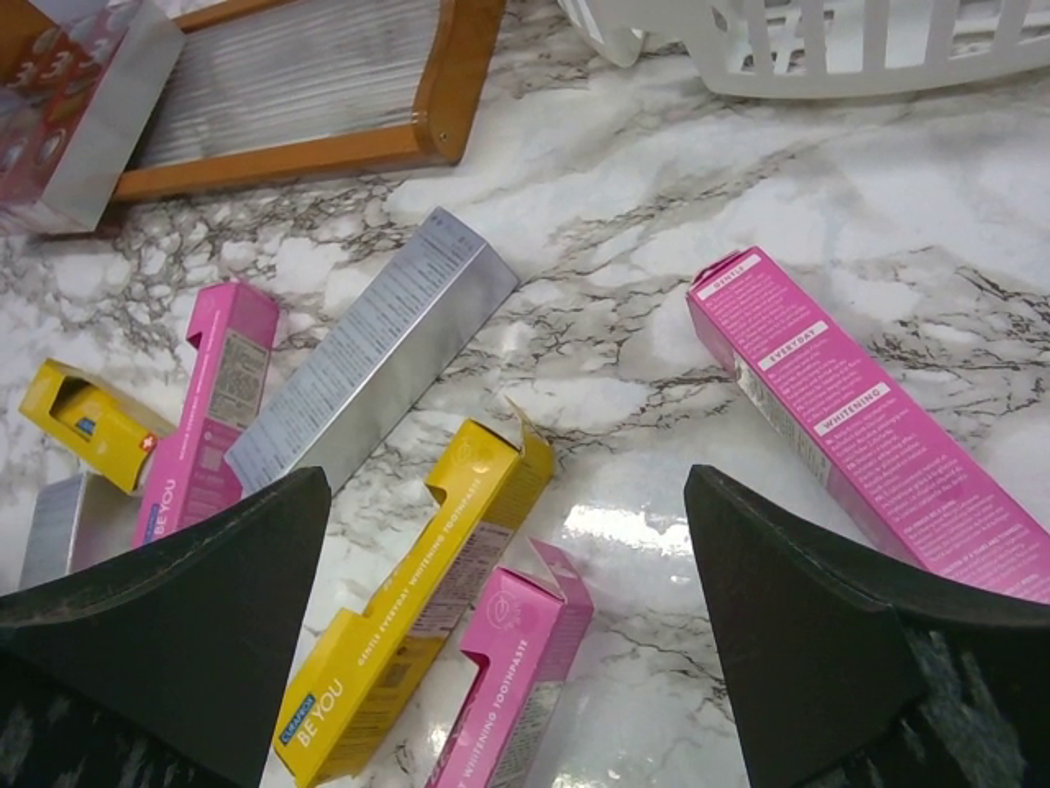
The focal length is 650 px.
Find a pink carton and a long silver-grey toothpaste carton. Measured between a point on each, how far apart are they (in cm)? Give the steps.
Pink carton: at (530, 623), depth ~ 23.2 cm
Long silver-grey toothpaste carton: at (447, 279), depth ~ 30.3 cm
Offset across the image ~ 14.2 cm
Depth offset = 30.3 - 23.2 = 7.1 cm
Total distance = sqrt(offset across the image**2 + depth offset**2) = sqrt(14.2**2 + 7.1**2) = 15.9 cm
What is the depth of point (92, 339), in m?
0.484
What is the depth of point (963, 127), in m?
0.265
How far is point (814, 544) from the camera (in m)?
0.094
